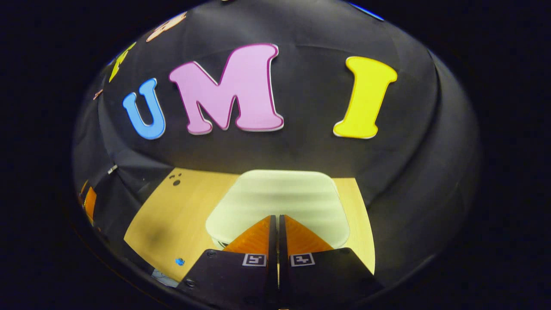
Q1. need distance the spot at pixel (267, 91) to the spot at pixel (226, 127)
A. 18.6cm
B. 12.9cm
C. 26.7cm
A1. A

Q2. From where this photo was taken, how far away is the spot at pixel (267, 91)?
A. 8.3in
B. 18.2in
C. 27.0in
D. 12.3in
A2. D

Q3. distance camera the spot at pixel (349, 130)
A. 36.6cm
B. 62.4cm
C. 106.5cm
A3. A

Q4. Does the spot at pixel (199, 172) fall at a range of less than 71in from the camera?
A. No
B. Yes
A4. B

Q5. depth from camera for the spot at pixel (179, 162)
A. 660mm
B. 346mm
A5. A

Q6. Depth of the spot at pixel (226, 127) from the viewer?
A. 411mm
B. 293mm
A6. A

